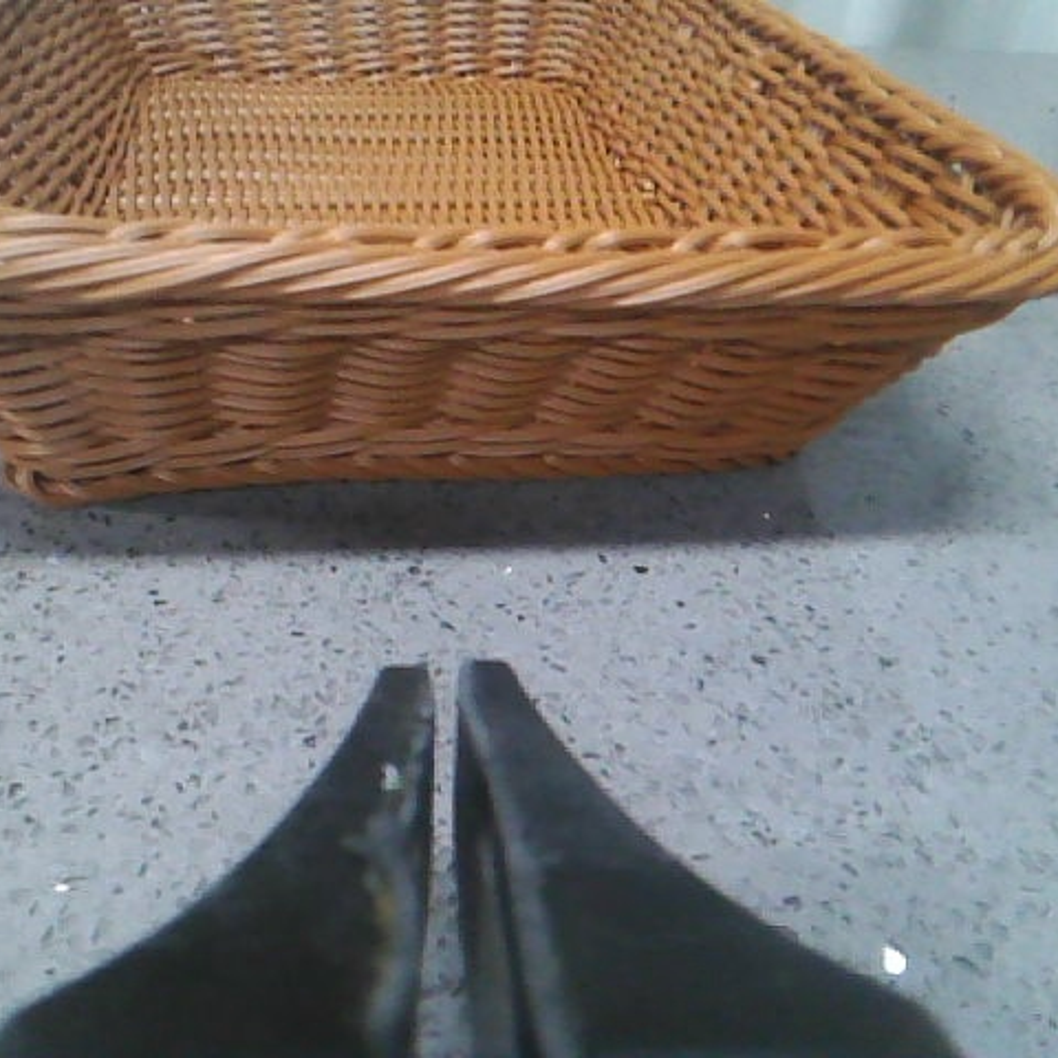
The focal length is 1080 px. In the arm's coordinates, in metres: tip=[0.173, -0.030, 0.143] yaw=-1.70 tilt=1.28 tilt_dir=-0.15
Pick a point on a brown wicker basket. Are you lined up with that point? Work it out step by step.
Brown wicker basket: pixel (192, 243)
Spot straight below the gripper: (407, 987)
Error right in the picture ≈ -0.040 m
Error up in the picture ≈ 0.082 m
Picture right, in the arm's axes = (cos(yaw), sin(yaw)) = (cos(-1.70), sin(-1.70)) = (-0.129, -0.992)
Picture up, in the arm's axes = (-sin(yaw), cos(yaw)) = (0.992, -0.129)
Move = error right × picture right + error up × picture up = -0.040 × (-0.129, -0.992) + 0.082 × (0.992, -0.129) = (0.087, 0.029) m
Target = tip + move = (0.173, -0.030) + (0.087, 0.029) = (0.260, -0.001) m
Length of the move = √(0.087² + 0.029²) = 0.092 m
Lined up (within 0.02 m)? 0.092 ≥ 0.02, so no
